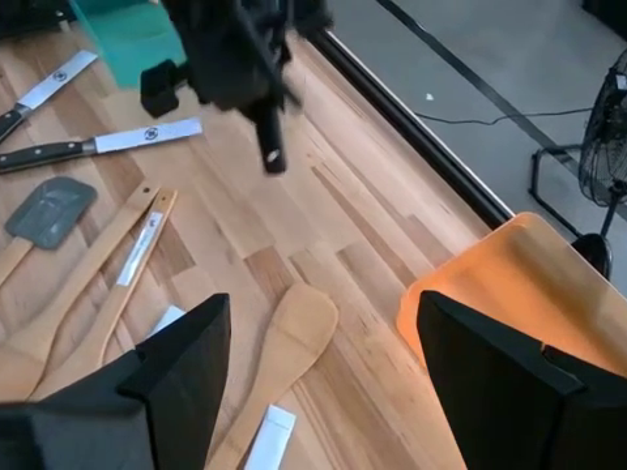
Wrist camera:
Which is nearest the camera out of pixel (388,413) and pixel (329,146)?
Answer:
It's pixel (388,413).
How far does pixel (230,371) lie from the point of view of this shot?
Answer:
Somewhere near 39.3 cm.
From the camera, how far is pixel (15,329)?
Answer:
Roughly 38.1 cm.
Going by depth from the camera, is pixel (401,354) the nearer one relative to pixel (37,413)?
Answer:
No
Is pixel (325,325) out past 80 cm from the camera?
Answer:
No
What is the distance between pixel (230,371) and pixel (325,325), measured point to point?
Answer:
10.3 cm or so.
